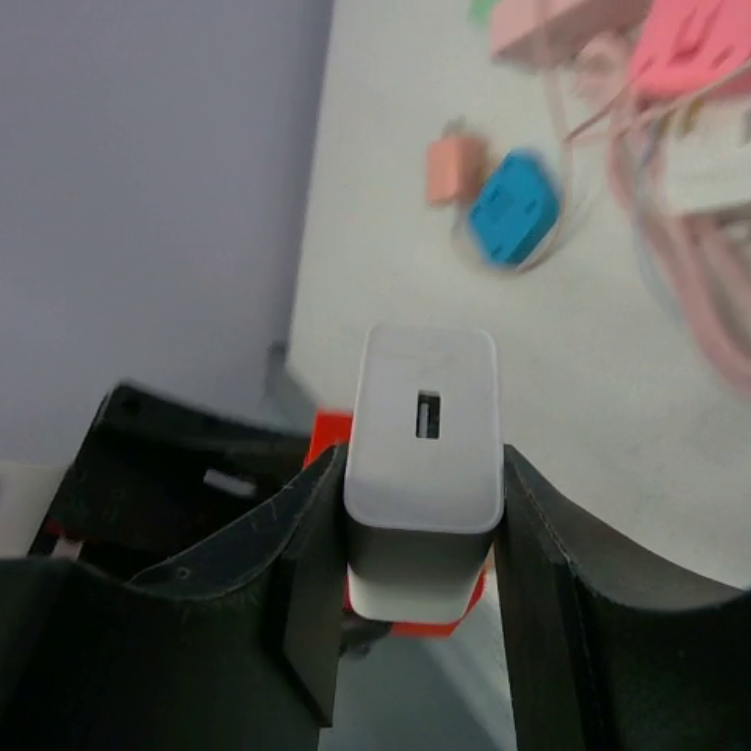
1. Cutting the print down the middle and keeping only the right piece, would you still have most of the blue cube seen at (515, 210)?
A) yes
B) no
A
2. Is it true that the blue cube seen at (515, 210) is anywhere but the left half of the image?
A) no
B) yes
B
